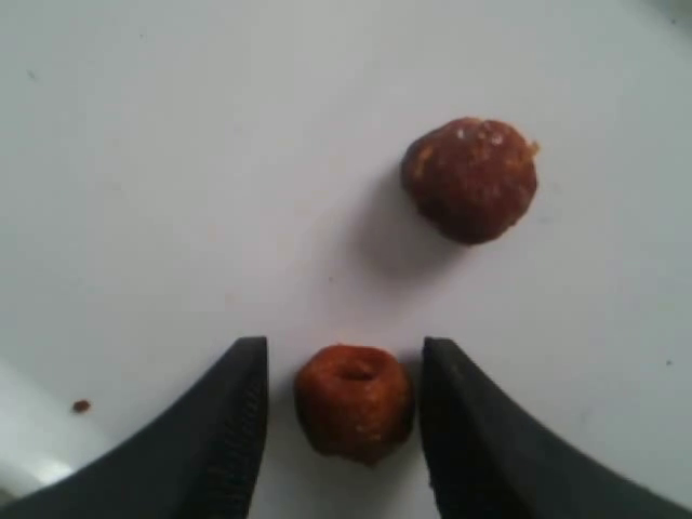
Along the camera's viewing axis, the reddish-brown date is 10.8 cm out.
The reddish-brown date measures 2.6 cm across.
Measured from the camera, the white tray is 12.6 cm away.
